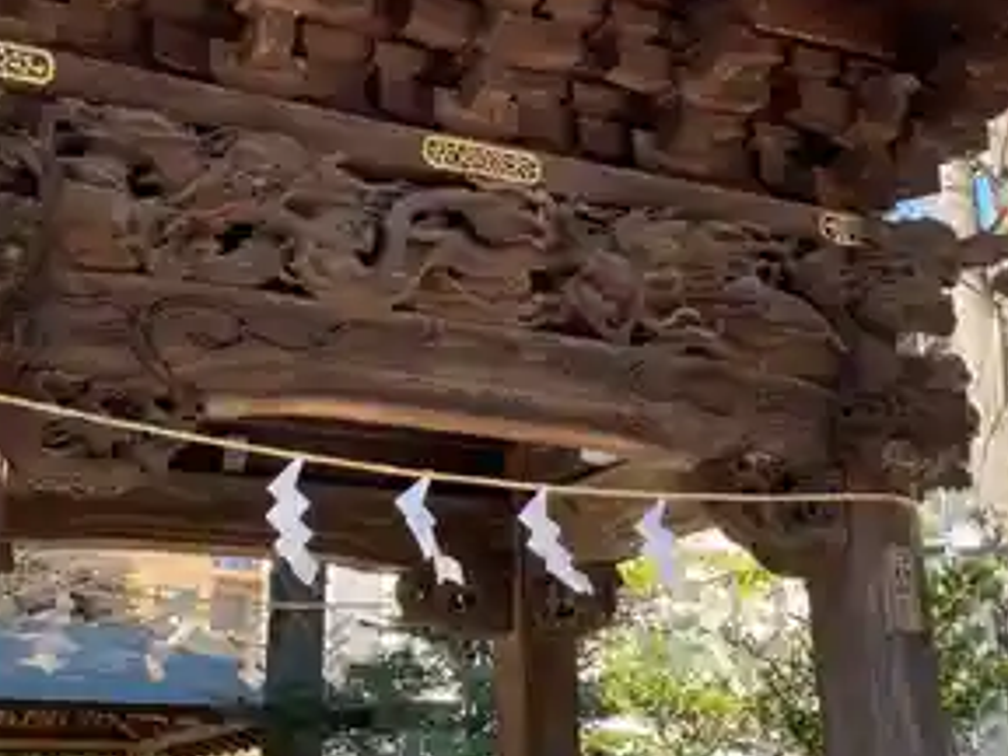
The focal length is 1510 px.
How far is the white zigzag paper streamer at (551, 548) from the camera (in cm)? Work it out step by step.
Edge pixels: (537, 490), (586, 594)
Physical span ≈ 33.1 cm
Span in pixels = sqrt((586 - 537)^2 + (594 - 490)^2) = 115 px
Distance = focal length * physical span / span in pixels = 1510 * 33.1 / 115 = 434.6 cm
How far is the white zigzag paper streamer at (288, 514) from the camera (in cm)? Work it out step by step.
Edge pixels: (289, 461), (308, 586)
Physical span ≈ 32.0 cm
Span in pixels = sqrt((308 - 289)^2 + (586 - 461)^2) = 126 px
Distance = focal length * physical span / span in pixels = 1510 * 32.0 / 126 = 383.5 cm
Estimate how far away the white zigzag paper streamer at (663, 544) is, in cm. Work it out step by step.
Edge pixels: (657, 499), (676, 590)
Physical span ≈ 28.2 cm
Span in pixels = sqrt((676 - 657)^2 + (590 - 499)^2) = 93 px
Distance = focal length * physical span / span in pixels = 1510 * 28.2 / 93 = 457.9 cm
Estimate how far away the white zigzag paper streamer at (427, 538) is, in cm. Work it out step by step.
Edge pixels: (419, 477), (458, 586)
Physical span ≈ 31.5 cm
Span in pixels = sqrt((458 - 419)^2 + (586 - 477)^2) = 116 px
Distance = focal length * physical span / span in pixels = 1510 * 31.5 / 116 = 410.0 cm
